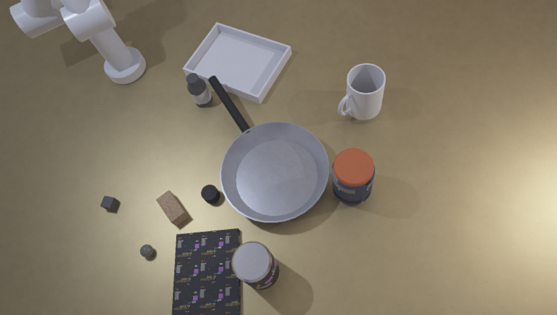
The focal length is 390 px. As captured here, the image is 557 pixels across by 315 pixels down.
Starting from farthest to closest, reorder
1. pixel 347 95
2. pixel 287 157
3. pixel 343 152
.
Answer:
pixel 287 157
pixel 347 95
pixel 343 152

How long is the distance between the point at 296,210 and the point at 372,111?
286mm

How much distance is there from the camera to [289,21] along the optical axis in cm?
109.1

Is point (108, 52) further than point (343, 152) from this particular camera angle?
Yes

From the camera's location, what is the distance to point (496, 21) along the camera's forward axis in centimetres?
99.6

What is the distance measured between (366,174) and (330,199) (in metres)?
0.14

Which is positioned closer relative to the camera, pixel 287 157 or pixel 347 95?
pixel 347 95

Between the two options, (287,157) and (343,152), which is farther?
(287,157)

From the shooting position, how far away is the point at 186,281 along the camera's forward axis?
2.643ft

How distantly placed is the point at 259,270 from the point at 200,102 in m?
0.47

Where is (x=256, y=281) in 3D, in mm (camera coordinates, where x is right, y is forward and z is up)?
(-39, 696, -220)

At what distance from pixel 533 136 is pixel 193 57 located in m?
0.83

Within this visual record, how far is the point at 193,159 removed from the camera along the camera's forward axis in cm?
94.3

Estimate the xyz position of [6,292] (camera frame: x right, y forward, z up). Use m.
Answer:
(-0.597, 0.863, -0.296)

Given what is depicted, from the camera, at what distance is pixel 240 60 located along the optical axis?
1051 millimetres

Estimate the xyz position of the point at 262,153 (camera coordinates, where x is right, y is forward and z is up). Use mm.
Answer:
(-38, 920, 10)

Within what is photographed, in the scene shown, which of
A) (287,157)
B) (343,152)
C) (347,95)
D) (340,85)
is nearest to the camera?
(343,152)

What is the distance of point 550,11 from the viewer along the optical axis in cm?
98.6

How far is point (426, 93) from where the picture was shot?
0.93m

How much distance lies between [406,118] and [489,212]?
26.6cm

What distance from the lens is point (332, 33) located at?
1053 millimetres

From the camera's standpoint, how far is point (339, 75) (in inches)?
38.97

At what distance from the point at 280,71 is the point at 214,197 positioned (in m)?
0.38
